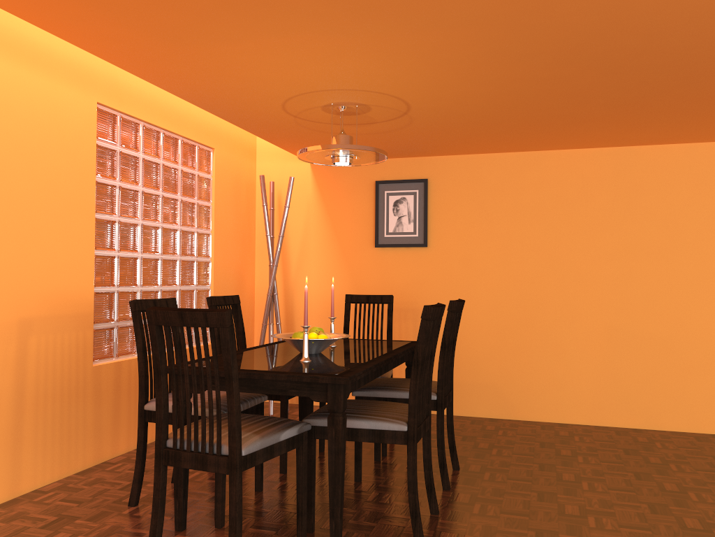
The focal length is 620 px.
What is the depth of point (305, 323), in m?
2.33
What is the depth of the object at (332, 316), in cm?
289.1
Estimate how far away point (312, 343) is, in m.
2.58
